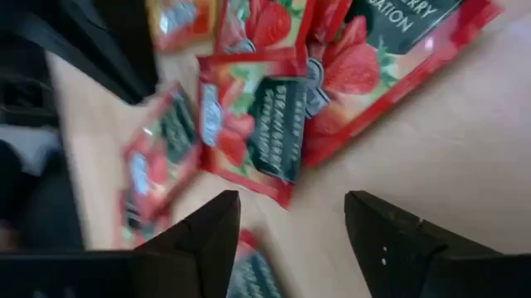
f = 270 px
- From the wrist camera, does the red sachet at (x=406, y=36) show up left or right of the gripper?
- right
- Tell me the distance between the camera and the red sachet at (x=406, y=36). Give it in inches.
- about 3.6 inches
